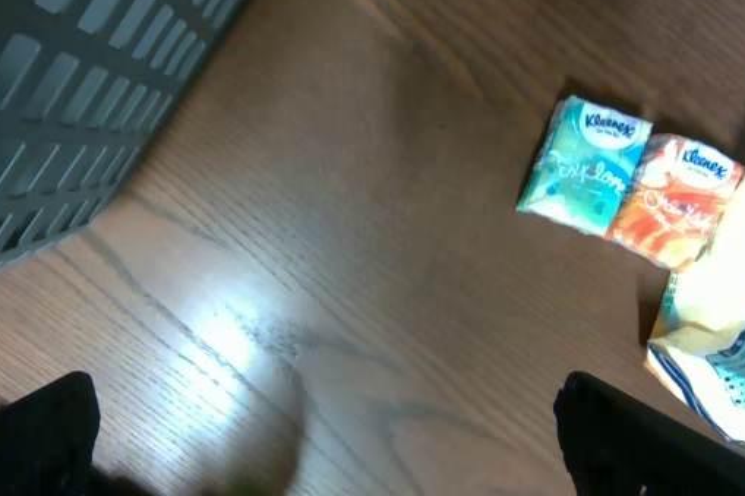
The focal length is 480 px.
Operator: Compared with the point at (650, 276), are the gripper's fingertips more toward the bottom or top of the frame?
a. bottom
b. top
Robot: a
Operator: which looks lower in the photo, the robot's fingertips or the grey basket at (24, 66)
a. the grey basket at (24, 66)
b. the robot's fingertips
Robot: b
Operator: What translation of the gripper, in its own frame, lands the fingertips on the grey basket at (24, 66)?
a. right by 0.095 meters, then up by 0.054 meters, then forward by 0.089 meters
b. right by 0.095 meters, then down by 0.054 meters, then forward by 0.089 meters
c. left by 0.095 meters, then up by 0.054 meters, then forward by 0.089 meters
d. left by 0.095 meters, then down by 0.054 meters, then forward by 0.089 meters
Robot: c
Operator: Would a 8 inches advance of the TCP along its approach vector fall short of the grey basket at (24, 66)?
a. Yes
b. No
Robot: b
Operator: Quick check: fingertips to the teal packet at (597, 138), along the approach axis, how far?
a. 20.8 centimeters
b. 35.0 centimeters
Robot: a
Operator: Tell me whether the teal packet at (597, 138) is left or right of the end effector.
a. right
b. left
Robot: a
